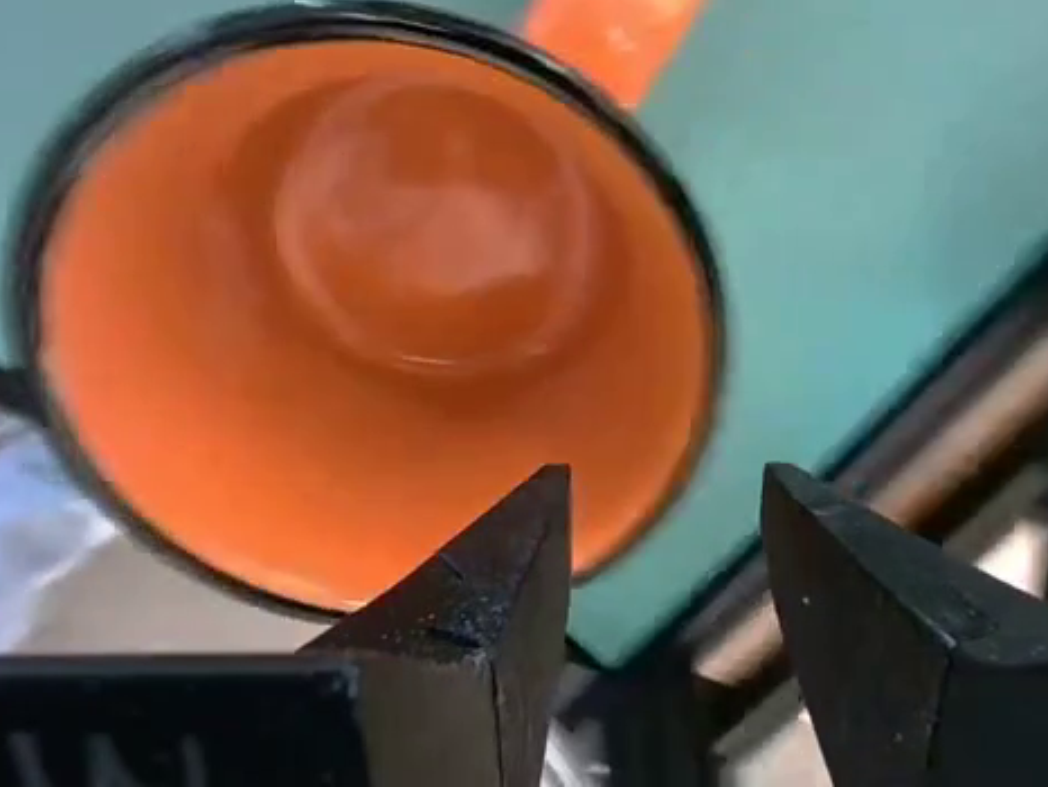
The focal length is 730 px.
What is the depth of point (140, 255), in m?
0.124
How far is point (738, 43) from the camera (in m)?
0.179
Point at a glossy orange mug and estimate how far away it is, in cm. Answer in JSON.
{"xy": [365, 291], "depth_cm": 18.9}
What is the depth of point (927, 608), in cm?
6.6
